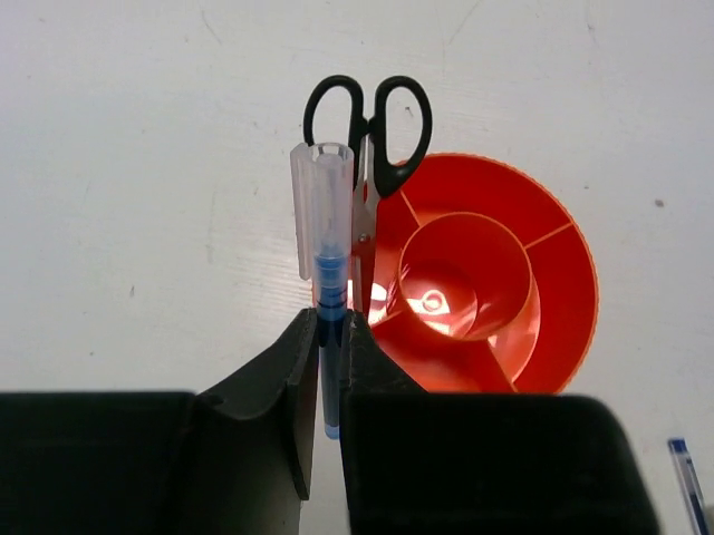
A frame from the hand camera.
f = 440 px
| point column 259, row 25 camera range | 37.9 centimeters |
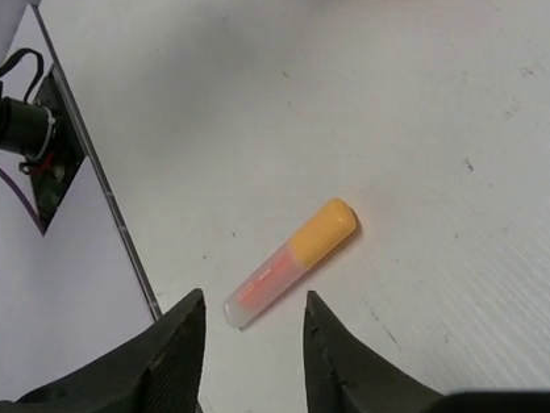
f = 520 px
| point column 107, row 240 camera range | 50.5 centimeters |
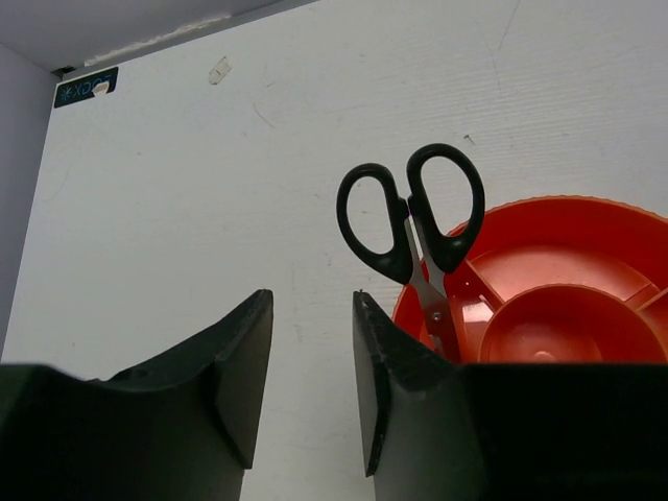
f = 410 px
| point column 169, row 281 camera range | 38.7 centimeters |
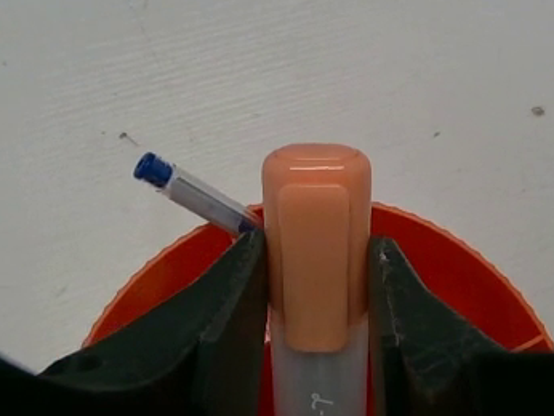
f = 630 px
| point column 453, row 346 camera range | 8.2 centimeters |
